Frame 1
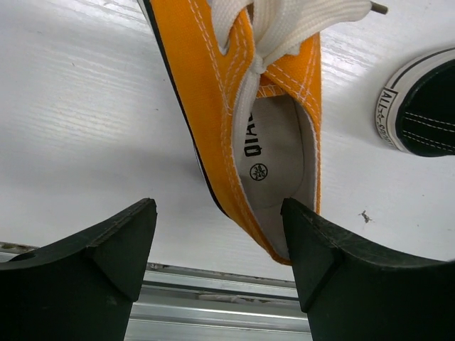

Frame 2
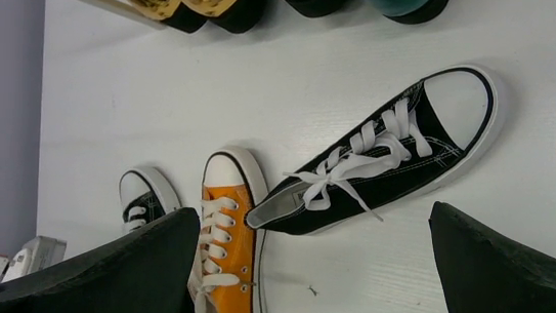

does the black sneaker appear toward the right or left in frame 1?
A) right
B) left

A

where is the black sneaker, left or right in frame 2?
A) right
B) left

A

